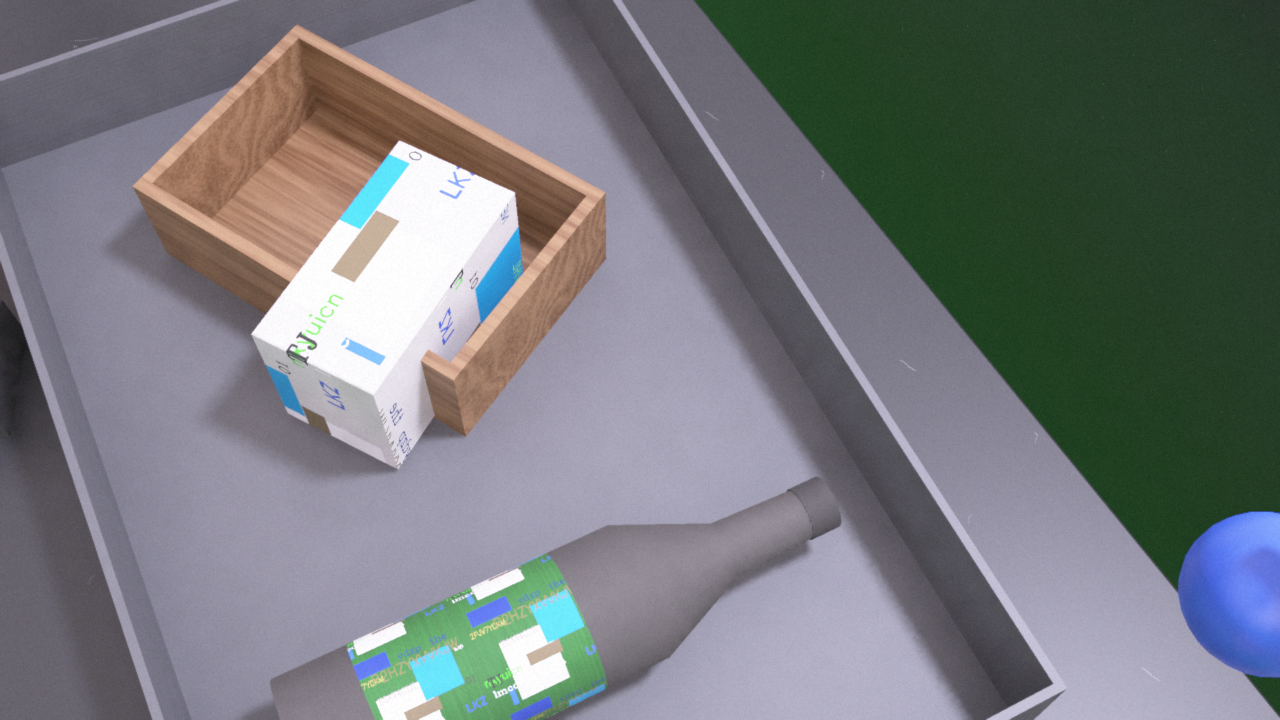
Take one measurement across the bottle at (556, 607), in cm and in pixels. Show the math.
Real span ≈ 7.4 cm
Edge pixels: (534, 558), (595, 692)
Span in pixels = √((595 - 534)² + (692 - 558)²) = 147 px
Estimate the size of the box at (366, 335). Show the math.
Real span ≈ 16.9 cm
Edge pixels: (311, 424), (468, 172)
Span in pixels = √((468 - 311)² + (424 - 172)²) = 297 px
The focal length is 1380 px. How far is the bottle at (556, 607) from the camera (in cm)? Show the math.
Distance = focal length · real span / span in pixels = 1380 · 7.4 / 147 = 69.5 cm
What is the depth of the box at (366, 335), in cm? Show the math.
Distance = focal length · real span / span in pixels = 1380 · 16.9 / 297 = 78.5 cm
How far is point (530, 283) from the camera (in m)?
0.777
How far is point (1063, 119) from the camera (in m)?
1.030
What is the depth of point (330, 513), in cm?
78.5
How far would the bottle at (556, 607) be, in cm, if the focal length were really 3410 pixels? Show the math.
Distance = focal length · real span / span in pixels = 3410 · 7.4 / 147 = 171.7 cm
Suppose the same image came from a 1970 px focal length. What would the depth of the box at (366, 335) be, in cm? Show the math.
Distance = focal length · real span / span in pixels = 1970 · 16.9 / 297 = 112.1 cm
